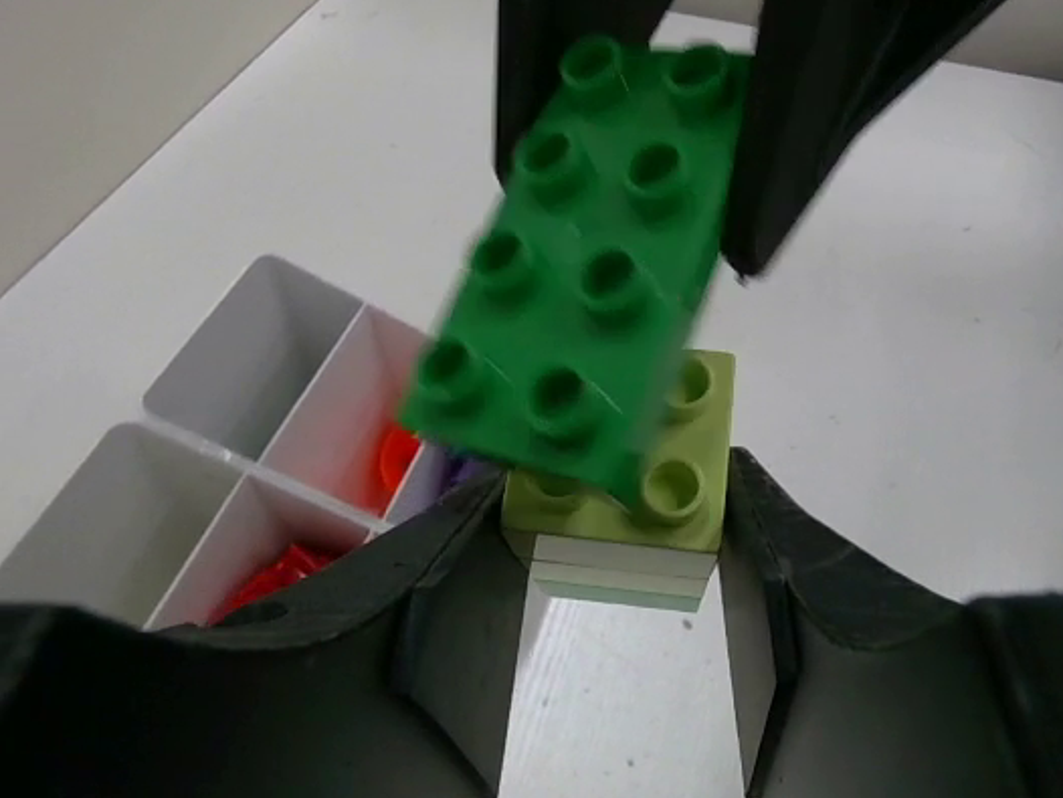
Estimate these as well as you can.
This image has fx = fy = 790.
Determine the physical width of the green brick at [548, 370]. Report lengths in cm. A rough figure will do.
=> 3
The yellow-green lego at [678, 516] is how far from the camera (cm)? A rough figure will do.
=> 11
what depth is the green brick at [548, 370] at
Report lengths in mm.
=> 90
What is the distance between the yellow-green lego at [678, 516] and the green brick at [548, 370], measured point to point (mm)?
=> 32
